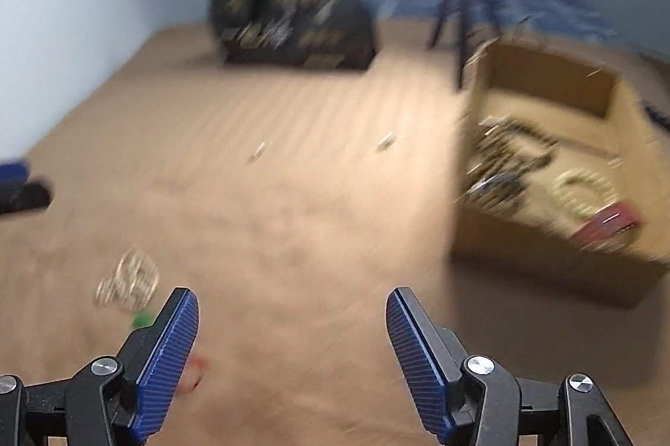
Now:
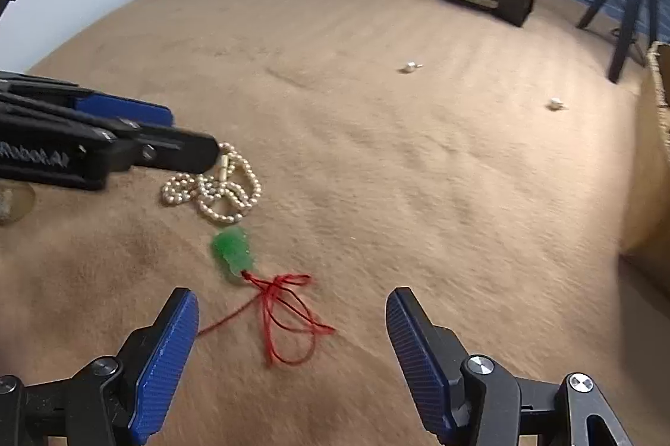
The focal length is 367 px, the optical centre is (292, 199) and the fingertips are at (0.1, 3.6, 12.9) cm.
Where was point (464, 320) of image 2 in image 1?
[302, 342]
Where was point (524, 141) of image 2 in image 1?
[352, 187]
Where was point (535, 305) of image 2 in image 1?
[363, 316]
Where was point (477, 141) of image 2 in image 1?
[310, 200]
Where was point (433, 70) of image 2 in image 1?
[277, 149]
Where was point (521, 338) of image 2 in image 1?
[352, 344]
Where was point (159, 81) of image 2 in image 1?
[77, 209]
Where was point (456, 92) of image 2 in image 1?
[294, 164]
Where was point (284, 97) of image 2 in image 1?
[167, 204]
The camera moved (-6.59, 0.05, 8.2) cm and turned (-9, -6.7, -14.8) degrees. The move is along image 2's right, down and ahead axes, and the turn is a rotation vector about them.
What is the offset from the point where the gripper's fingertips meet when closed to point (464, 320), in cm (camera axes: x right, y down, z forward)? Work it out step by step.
Match in image 1: (302, 342)
Lens distortion: too large to triangulate
Estimated depth ≈ 15.1 cm
Right of the camera ≈ 8.0 cm
Down from the camera ≈ 5.7 cm
Offset = (right, down, depth) - fingertips = (8.0, 5.7, 15.1) - (0.1, 3.6, 12.9) = (7.9, 2.1, 2.2) cm
Between the fingers? no
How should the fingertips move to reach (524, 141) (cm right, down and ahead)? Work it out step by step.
Match in image 1: (352, 187)
Lens distortion: too large to triangulate
Estimated depth ≈ 21.1 cm
Right of the camera ≈ 15.7 cm
Down from the camera ≈ -3.9 cm
Offset = (right, down, depth) - fingertips = (15.7, -3.9, 21.1) - (0.1, 3.6, 12.9) = (15.6, -7.5, 8.2) cm
Between the fingers? no
